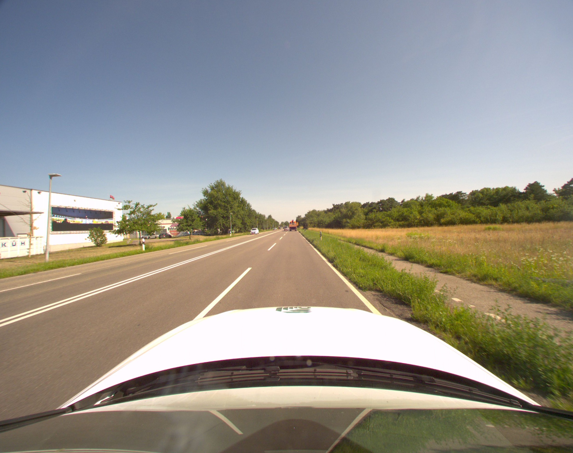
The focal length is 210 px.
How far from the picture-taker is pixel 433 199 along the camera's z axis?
7083 cm

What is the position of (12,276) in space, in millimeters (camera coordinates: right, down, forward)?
(-11242, 2024, 8654)

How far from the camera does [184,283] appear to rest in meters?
5.97

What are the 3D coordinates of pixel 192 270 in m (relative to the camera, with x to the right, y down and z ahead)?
(-3.60, 1.64, 7.87)

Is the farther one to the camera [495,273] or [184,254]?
[184,254]

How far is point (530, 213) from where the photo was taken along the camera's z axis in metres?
41.9

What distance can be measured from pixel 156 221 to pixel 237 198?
36.0m

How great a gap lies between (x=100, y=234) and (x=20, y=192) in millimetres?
10525

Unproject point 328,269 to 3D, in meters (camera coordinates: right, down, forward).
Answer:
(1.33, 1.54, 7.61)

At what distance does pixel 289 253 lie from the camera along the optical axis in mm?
12284

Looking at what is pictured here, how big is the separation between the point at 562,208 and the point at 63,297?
210 feet

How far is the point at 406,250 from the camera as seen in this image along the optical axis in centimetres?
968

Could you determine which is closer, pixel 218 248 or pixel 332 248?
pixel 332 248

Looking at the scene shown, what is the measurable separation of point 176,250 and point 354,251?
13954 mm

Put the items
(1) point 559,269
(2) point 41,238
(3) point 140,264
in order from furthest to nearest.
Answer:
1. (2) point 41,238
2. (3) point 140,264
3. (1) point 559,269

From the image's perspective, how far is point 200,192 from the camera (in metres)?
61.7

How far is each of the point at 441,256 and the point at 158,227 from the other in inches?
1285

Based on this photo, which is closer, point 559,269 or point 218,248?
point 559,269

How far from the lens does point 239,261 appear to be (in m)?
9.76

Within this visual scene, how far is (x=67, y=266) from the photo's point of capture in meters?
10.8

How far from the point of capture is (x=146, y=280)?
20.9 ft

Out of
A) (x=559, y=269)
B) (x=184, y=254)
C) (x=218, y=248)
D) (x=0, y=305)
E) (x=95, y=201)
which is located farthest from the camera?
(x=95, y=201)

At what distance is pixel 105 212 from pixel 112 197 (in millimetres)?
4899
